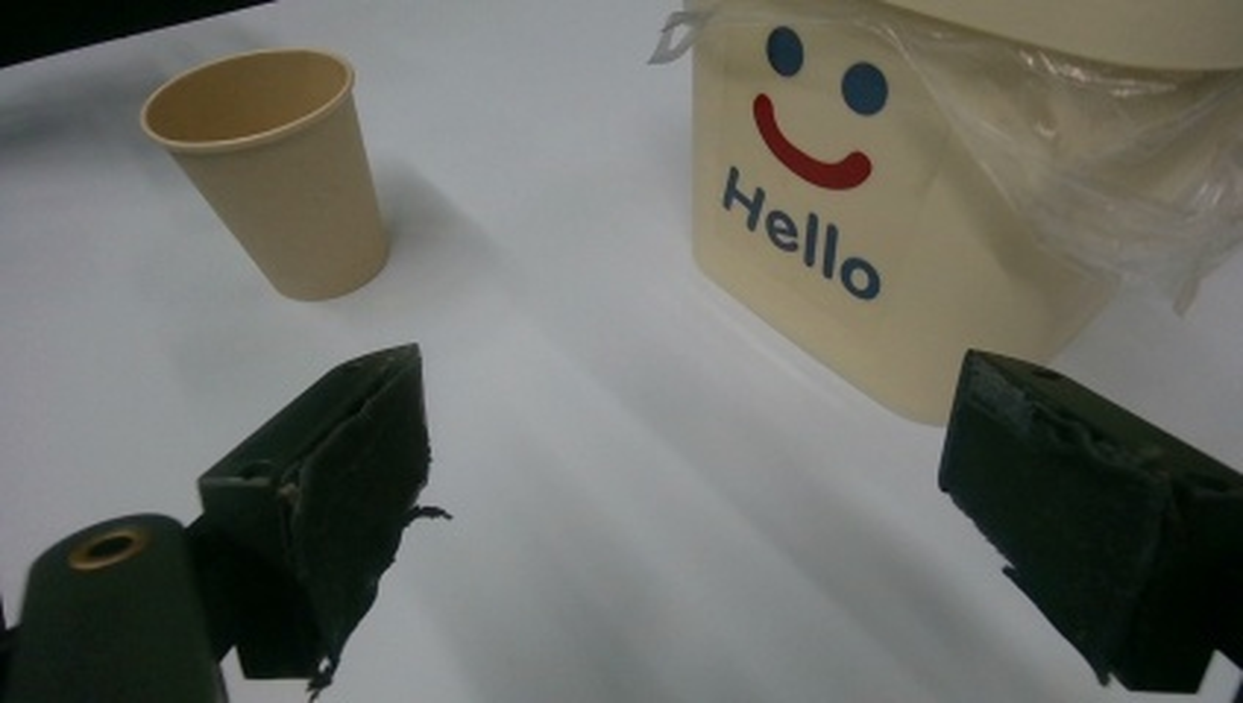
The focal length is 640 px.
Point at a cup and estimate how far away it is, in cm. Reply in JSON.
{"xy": [274, 168], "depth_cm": 22.0}
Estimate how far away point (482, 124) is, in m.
0.376
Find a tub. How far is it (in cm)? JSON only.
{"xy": [939, 206], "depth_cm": 16.9}
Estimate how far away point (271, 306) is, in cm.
27.6
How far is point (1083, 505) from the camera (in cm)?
6.8
